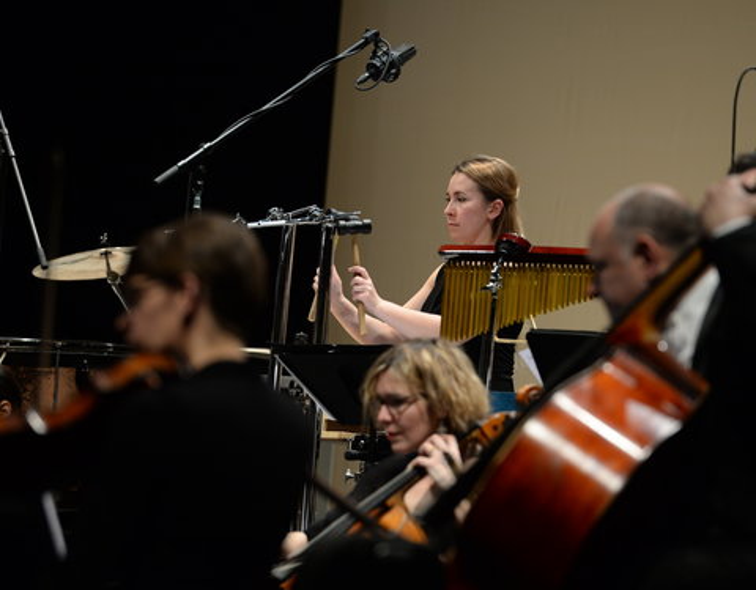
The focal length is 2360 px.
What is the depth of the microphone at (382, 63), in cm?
968.0
